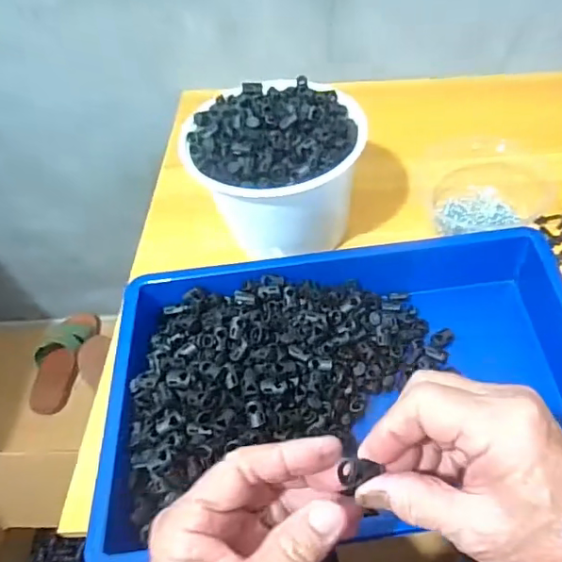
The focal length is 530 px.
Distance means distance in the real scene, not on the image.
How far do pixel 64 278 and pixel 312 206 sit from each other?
0.80m

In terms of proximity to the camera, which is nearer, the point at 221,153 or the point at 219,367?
the point at 219,367

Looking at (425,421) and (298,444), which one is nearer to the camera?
(425,421)

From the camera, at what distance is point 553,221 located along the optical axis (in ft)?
1.76

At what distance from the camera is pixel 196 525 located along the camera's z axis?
24.2cm

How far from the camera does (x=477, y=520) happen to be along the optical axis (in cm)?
20.8

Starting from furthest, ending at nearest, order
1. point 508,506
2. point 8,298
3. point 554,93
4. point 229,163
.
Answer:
1. point 8,298
2. point 554,93
3. point 229,163
4. point 508,506

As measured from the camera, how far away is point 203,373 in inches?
16.09

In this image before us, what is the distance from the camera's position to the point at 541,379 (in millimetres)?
420

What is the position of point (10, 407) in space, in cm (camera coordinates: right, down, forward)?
(-50.3, 25.0, 108.1)

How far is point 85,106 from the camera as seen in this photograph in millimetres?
833

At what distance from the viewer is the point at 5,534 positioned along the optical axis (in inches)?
32.70

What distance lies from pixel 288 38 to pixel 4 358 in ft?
2.75

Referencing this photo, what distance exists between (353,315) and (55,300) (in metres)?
0.94

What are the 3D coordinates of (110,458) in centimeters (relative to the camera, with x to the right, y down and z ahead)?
(-11.7, 12.7, 38.5)

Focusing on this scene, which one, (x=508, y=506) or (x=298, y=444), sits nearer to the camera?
(x=508, y=506)

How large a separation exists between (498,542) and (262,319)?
27.6 cm

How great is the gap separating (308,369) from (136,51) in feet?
1.73

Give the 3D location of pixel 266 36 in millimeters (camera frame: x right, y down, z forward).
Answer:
(-11, -304, 720)

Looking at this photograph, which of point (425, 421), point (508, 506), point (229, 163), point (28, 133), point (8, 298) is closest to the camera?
point (508, 506)

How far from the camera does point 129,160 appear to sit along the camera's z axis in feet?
2.97

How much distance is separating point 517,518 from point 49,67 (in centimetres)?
80.2

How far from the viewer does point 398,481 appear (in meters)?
0.24
